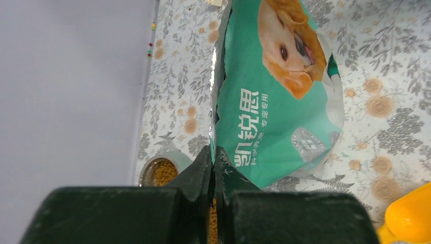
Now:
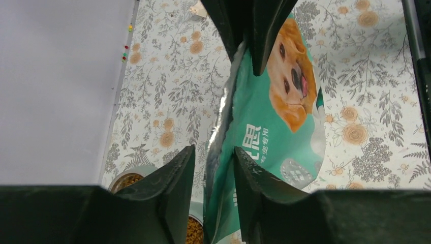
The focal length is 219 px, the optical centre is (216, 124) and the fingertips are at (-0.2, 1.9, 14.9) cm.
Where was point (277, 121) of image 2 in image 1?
[277, 87]
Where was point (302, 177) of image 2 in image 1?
[314, 146]
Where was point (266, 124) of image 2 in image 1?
[264, 89]
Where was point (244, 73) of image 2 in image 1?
[230, 36]
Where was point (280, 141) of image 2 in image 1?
[282, 106]
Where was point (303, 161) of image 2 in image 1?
[317, 131]
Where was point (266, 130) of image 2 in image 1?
[265, 95]
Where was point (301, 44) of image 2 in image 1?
[299, 14]
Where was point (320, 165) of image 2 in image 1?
[337, 136]
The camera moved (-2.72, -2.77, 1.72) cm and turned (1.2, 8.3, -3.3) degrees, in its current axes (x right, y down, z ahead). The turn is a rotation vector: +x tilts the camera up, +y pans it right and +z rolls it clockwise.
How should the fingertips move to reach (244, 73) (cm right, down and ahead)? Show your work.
Match in image 1: (230, 36)
Lens distortion: small
Corrected for the turn = (230, 36) rotated by (-1.2, -8.3, 3.3) degrees = (203, 41)
Disparity in x = 203 - 244 = -41 px
Pixels from centre = 203 - 216 = -13 px
Depth = (focal length * move right - pixels from centre * move ahead) / disparity = (219 * (-2.72) - (-13) * 1.72) / (-41) = (-595.68 - (-22.36)) / (-41) = -573.32 / (-41) = 14.0 cm
Right of the camera = (x - centre x) * depth / focal length = (244 - 216) * 14.0 / 219 = 1.8 cm
Down from the camera = (y - centre y) * depth / focal length = (73 - 124) * 14.0 / 219 = -3.3 cm
Offset = (right, down, depth) - fingertips = (1.8, -3.3, 14.0) - (-0.2, 1.9, 14.9) = (2.0, -5.2, -0.9) cm
Would closing now pinch that exact spot? no
